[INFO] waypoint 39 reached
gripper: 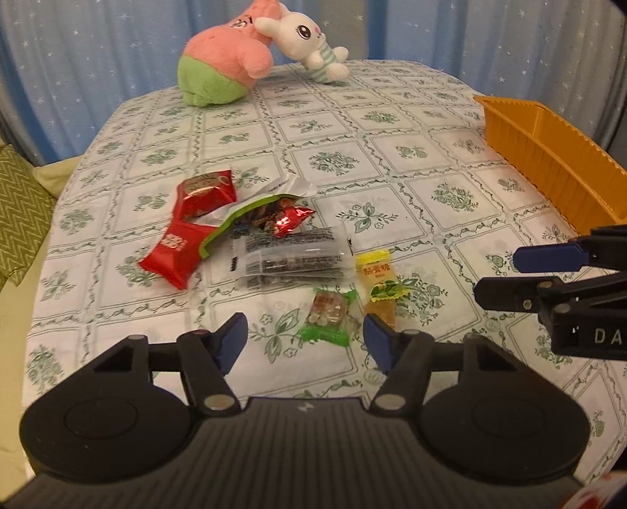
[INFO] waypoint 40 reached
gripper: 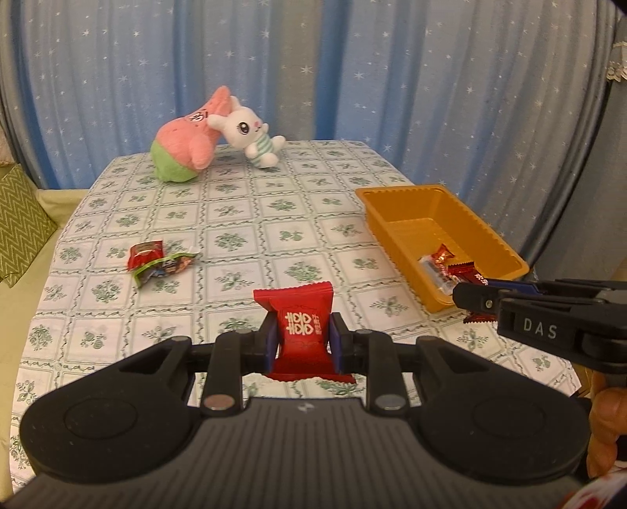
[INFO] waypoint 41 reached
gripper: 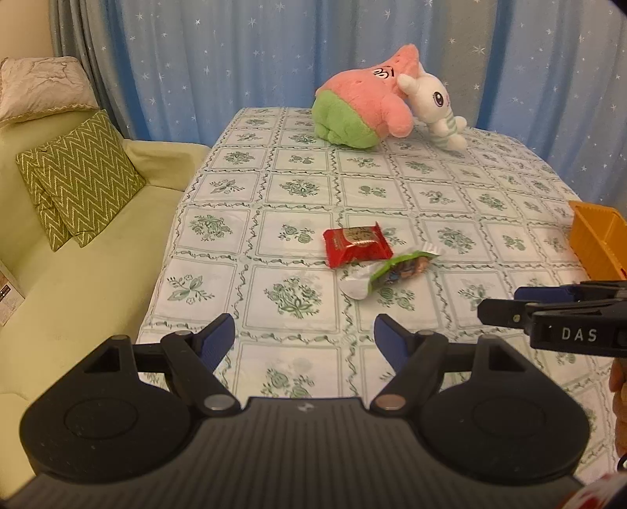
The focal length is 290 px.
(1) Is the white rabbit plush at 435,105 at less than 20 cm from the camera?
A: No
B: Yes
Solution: A
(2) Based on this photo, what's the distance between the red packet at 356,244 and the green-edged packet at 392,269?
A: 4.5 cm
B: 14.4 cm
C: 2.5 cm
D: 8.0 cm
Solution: A
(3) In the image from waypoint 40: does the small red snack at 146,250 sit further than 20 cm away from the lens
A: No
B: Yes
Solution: B
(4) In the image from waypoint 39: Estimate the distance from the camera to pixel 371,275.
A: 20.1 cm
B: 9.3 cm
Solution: A
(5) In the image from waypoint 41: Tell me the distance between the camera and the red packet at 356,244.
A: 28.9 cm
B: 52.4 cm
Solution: A
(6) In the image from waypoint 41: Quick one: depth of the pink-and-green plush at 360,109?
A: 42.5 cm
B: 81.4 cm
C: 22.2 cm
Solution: A
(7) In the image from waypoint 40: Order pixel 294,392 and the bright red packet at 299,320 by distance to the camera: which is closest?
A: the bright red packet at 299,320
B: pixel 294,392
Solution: A
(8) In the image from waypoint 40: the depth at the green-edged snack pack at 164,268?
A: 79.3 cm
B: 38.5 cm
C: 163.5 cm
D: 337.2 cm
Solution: B
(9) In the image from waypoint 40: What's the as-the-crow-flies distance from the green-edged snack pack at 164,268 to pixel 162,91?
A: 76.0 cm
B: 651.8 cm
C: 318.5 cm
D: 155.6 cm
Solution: A
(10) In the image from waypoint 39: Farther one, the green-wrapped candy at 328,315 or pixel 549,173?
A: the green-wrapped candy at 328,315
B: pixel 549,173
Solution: B
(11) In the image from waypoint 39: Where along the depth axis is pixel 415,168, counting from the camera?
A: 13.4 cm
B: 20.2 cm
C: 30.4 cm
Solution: C
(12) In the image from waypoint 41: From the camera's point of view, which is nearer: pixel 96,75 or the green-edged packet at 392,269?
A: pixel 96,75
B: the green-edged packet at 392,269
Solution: B
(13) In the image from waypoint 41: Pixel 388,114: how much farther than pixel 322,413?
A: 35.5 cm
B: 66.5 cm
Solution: A
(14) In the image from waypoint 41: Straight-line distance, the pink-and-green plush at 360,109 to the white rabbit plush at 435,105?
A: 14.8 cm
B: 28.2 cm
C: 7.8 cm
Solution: A
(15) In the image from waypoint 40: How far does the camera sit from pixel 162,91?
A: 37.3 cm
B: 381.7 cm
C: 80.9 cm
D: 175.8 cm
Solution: C
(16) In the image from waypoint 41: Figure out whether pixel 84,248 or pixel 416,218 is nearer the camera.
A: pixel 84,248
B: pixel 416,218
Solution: B
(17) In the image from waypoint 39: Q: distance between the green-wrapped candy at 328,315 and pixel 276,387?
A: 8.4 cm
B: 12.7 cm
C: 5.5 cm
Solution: C
